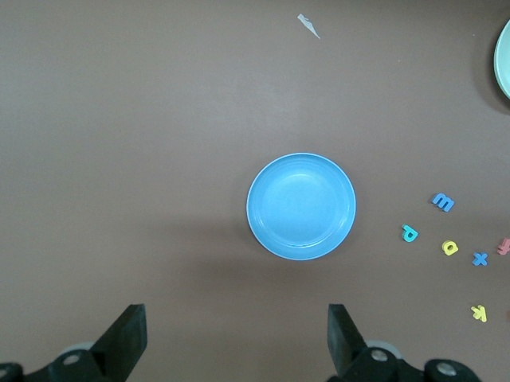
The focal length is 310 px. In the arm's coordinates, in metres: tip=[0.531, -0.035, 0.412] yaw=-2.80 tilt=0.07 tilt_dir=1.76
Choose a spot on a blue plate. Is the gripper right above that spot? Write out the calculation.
Blue plate: pixel (301, 199)
Spot straight below the gripper: (254, 195)
Offset right in the picture: about 0.088 m
Offset up in the picture: about -0.012 m
Picture right, in the arm's axes = (cos(yaw), sin(yaw)) = (cos(-2.80), sin(-2.80)) = (-0.942, -0.335)
Picture up, in the arm's axes = (-sin(yaw), cos(yaw)) = (0.335, -0.942)
Move = offset right * picture right + offset up * picture up = 0.088 * (-0.942, -0.335) + (-0.012) * (0.335, -0.942) = (-0.087, -0.018) m
Target = tip + move = (0.531, -0.035) + (-0.087, -0.018) = (0.444, -0.053) m
Distance to move = sqrt((-0.087)^2 + (-0.018)^2) = 0.089 m
Lined up (within 0.02 m)? 0.089 >= 0.02, so no
